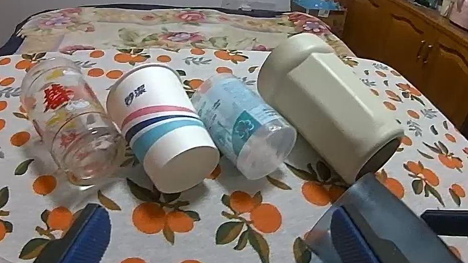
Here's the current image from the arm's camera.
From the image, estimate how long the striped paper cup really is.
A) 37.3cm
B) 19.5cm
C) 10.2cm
C
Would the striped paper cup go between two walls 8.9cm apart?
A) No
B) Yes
B
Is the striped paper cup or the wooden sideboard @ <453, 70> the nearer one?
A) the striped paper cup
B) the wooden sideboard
A
